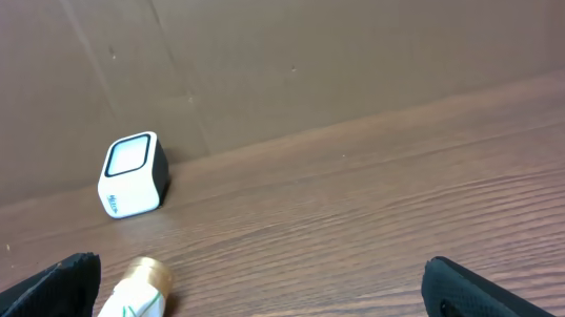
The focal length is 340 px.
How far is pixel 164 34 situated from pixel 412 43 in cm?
41.7

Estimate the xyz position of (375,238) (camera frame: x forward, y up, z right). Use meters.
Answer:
(0.355, -0.082, 0.093)

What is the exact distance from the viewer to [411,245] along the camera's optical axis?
1.106 feet

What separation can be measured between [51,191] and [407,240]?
0.709 meters

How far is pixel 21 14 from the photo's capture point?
1.755ft

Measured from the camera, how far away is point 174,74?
589 millimetres

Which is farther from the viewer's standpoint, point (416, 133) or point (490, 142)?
point (416, 133)

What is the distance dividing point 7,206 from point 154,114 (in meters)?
0.395

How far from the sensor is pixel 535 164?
0.399 meters

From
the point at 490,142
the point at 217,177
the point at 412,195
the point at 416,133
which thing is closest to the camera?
the point at 412,195

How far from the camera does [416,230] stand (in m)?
0.352

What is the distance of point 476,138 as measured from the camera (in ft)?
1.553

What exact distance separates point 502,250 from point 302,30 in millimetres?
417

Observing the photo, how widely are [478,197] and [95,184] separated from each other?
0.657 metres

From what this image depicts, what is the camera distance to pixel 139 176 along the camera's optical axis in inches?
19.59

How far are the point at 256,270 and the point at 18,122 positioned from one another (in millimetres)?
587

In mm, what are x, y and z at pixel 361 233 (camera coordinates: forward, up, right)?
(367, -79, 82)

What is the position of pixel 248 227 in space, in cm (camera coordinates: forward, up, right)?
(42.3, -8.5, -4.2)

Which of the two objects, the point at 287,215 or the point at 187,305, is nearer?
the point at 187,305

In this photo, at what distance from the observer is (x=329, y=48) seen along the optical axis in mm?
576

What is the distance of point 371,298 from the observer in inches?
11.67

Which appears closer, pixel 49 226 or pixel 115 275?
pixel 115 275

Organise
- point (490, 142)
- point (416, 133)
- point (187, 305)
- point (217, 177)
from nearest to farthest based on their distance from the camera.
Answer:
point (187, 305), point (490, 142), point (416, 133), point (217, 177)
